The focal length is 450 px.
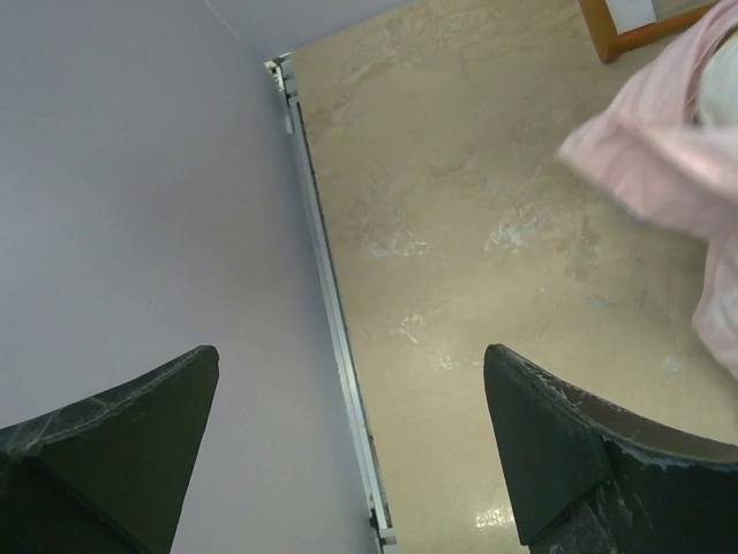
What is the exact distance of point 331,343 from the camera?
22.83 inches

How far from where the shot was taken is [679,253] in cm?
47.6

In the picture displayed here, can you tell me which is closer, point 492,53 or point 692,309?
point 692,309

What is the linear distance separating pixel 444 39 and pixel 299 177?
0.860 feet

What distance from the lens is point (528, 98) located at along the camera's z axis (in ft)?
1.763

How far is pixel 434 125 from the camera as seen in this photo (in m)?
0.567

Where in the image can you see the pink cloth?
(669,150)

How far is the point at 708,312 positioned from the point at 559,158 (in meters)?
0.223

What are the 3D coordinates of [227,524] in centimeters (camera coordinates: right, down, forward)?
(-10.7, 17.7, 32.3)

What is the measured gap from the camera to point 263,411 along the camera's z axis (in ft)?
1.330

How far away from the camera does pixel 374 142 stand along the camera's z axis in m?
0.586

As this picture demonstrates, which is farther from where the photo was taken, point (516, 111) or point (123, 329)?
point (516, 111)

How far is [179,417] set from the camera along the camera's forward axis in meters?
0.119

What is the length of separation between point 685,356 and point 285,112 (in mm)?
587

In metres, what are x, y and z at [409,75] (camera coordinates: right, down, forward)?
(0.046, -0.268, 0.583)

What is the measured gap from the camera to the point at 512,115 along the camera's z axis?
21.28 inches

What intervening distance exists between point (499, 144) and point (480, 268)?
0.499 feet

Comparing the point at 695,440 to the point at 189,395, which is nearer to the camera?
the point at 695,440
